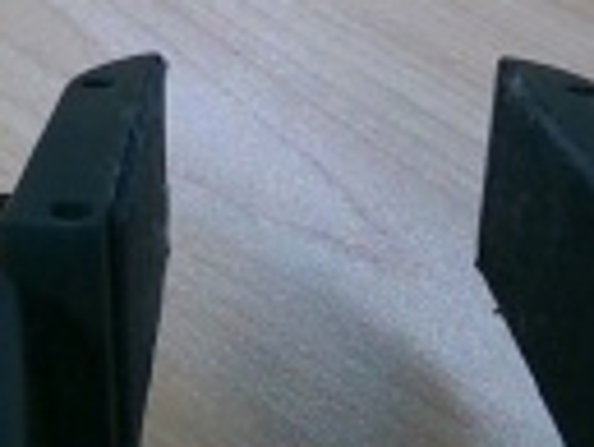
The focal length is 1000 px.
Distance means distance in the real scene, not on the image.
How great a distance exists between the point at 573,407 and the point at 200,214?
0.062 metres

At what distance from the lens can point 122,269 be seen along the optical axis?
0.077m

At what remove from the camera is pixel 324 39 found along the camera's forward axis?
0.147 metres

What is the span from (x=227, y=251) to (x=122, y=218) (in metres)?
0.055

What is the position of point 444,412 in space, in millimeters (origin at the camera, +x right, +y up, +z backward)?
(17, -22, -123)

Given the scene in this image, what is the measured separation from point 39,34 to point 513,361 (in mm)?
82

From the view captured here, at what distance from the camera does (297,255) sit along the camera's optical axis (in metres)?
0.131

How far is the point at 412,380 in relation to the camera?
124 millimetres

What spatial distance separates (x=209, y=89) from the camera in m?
0.143

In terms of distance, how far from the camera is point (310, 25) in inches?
5.84

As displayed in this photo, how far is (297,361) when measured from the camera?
125 millimetres

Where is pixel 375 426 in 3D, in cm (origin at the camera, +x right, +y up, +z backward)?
(0.9, -2.3, -12.2)

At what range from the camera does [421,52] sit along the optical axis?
14.6 cm

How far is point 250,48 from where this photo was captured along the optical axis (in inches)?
5.77

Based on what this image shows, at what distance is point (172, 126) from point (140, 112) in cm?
4.8

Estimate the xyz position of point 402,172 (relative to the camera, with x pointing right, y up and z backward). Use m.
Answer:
(0.014, 0.007, -0.137)

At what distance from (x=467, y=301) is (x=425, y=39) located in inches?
1.63
